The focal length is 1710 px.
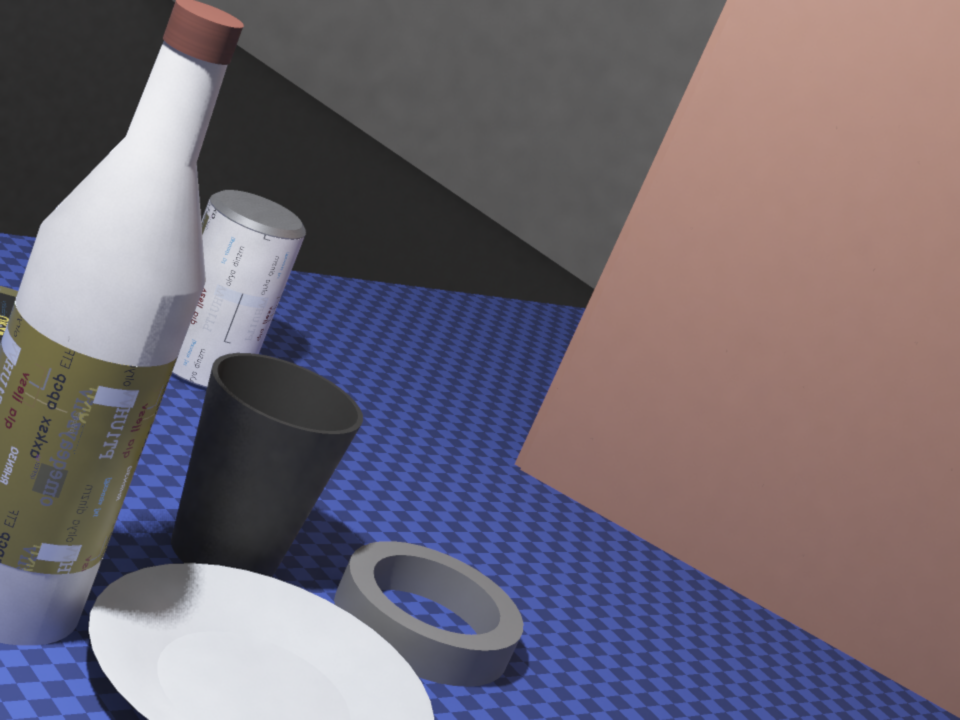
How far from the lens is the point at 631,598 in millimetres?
1105

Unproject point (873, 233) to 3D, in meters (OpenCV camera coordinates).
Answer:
(0.255, -0.082, 1.106)

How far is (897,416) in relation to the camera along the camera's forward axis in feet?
3.678

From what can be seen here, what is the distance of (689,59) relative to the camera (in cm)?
457.3

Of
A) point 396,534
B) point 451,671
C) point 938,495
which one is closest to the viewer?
point 451,671

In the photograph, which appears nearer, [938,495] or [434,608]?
[434,608]

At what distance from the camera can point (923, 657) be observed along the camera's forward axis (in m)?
1.142

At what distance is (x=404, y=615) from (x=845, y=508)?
14.56 inches

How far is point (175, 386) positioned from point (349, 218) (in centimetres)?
334.8

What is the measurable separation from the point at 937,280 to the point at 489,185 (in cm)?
396.7

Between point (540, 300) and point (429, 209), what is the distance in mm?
553

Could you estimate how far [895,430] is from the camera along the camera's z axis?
3.685ft

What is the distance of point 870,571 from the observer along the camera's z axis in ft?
3.759

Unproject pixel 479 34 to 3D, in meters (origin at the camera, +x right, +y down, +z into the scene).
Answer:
(-0.001, -0.963, 5.059)

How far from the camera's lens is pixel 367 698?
85.2 cm

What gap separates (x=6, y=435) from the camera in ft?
2.478

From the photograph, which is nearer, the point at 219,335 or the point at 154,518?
the point at 154,518

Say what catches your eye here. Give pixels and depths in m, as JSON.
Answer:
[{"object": "cup", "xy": [259, 461], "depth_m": 0.881}]
